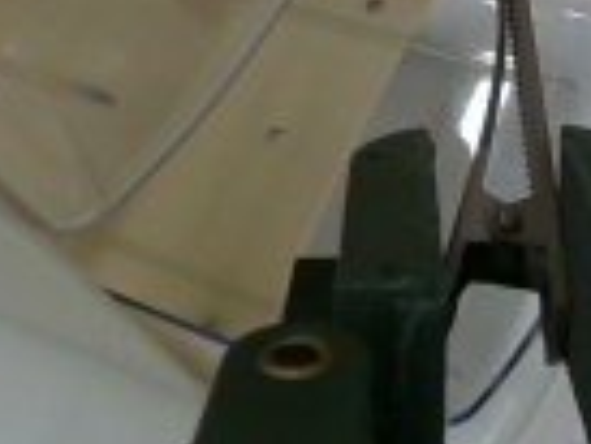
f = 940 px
Tell me the distance between the camera and the spot at 6,165.
(A) 24.8 cm
(B) 2.6 cm
(C) 11.7 cm
(D) 5.5 cm
Answer:
(C) 11.7 cm
Which is nearer to the camera, would you say: the spot at 351,2 or the spot at 567,415?
(A) the spot at 567,415
(B) the spot at 351,2
Answer:
(A) the spot at 567,415
For this image, is the spot at 131,234 less than 40 cm away from the camera?
(A) No
(B) Yes
Answer:
(B) Yes
Please give distance of the spot at 131,234 from the spot at 6,165.
(A) 21.1 cm
(B) 4.6 cm
(C) 7.6 cm
(D) 12.7 cm
Answer:
(D) 12.7 cm
